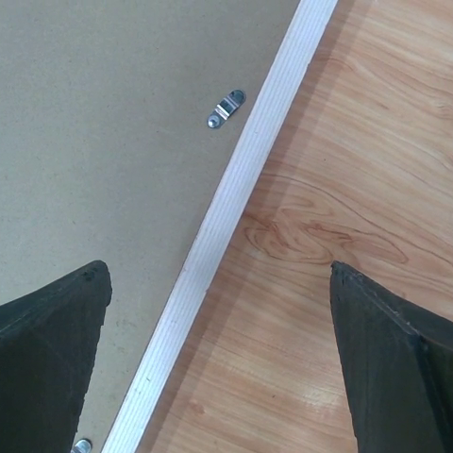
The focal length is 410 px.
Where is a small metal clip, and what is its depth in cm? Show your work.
Location: (230, 103)
Edges: (209, 125), (242, 92)
Size in pixels = √((242 - 209)² + (125 - 92)²) = 47 px
Physical size ≈ 2.3 cm
Distance = focal length · physical size / size in pixels = 410 · 2.3 / 47 = 20.1 cm
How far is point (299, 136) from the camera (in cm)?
20.3
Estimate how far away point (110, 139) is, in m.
0.209
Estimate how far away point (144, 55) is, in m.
0.205
